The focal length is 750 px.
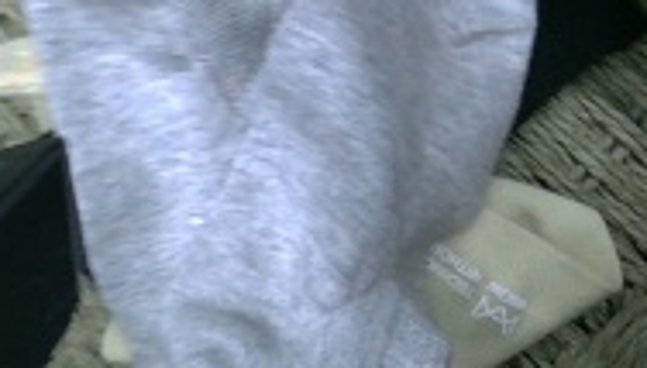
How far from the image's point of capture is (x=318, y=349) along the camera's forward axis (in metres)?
0.173

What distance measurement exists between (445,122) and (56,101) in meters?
0.087

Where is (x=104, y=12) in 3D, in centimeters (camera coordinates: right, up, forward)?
(-4.3, 3.4, 14.7)

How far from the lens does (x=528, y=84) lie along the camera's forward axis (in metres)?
0.191

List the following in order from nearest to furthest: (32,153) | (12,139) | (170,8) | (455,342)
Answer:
(32,153)
(170,8)
(455,342)
(12,139)

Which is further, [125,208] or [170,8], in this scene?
[125,208]

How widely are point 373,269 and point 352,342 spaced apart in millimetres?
17

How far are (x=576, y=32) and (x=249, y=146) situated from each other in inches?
3.53

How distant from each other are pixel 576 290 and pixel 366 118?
7.3cm

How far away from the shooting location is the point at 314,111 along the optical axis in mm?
153

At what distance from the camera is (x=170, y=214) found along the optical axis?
0.548 feet

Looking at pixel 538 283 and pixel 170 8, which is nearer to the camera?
pixel 170 8

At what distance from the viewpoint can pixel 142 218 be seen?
16.7cm

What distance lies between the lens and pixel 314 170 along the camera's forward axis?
159mm

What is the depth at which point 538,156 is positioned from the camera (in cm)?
19.9

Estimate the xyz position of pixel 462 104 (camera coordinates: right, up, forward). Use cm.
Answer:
(3.3, 1.9, 17.9)

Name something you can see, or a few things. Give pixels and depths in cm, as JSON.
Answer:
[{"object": "pale beige sock", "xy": [521, 273], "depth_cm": 18.4}, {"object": "grey socks", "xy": [287, 163], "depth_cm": 15.9}]

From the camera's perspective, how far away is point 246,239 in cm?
16.7
